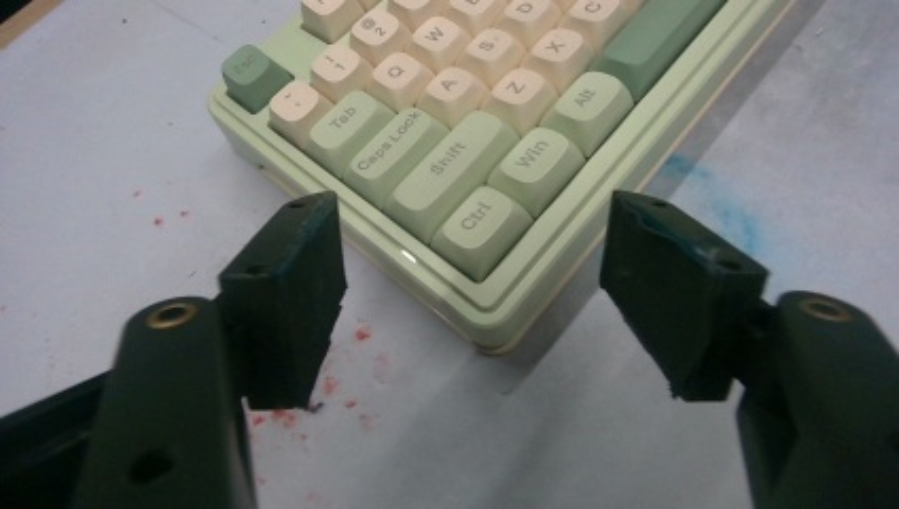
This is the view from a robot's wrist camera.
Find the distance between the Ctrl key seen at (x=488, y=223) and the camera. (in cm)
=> It's about 11.7 cm away.
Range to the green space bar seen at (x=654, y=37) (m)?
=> It's 0.132 m away.
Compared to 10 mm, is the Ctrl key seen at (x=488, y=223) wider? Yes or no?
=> yes
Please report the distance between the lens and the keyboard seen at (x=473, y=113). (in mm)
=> 133 mm, roughly.
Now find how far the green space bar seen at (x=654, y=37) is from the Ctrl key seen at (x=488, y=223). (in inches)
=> Approximately 3.0 in.
